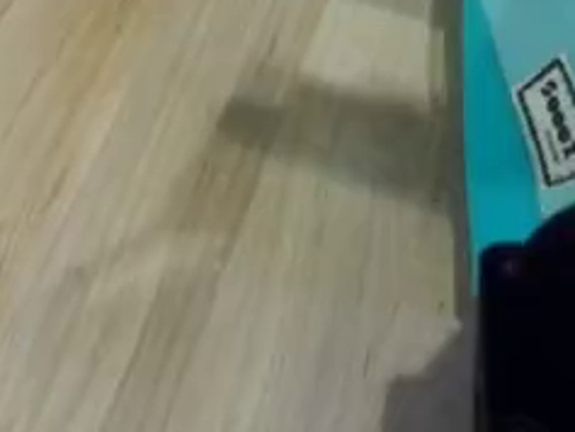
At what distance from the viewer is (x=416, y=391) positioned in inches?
9.23

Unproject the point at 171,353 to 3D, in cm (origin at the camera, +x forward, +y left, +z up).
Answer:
(24.0, 2.8, -3.5)

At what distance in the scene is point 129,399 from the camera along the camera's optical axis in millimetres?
235

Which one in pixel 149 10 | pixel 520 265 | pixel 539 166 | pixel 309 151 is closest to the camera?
pixel 520 265

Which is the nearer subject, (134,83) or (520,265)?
(520,265)

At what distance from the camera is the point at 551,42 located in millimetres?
221

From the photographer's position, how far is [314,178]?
0.866ft

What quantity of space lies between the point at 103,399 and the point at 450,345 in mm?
89

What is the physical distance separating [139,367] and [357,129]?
3.63 inches

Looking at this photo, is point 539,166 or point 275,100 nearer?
point 539,166

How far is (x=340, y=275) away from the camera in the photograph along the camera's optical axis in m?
0.250

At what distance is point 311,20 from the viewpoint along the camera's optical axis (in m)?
0.291

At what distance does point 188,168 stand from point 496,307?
0.155 meters

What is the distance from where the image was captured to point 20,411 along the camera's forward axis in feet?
0.768

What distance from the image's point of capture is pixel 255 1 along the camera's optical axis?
0.294 metres

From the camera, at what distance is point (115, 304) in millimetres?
246

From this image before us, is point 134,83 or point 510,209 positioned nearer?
point 510,209

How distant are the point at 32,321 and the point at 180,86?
0.264 feet

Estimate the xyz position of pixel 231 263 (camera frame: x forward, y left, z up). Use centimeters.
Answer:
(25.1, 1.4, -1.3)

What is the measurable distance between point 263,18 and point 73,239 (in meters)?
0.092

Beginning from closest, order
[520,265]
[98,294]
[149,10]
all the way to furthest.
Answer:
1. [520,265]
2. [98,294]
3. [149,10]

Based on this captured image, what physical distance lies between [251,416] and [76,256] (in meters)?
0.064

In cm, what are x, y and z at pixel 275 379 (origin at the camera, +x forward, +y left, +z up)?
(23.7, 0.2, -4.2)
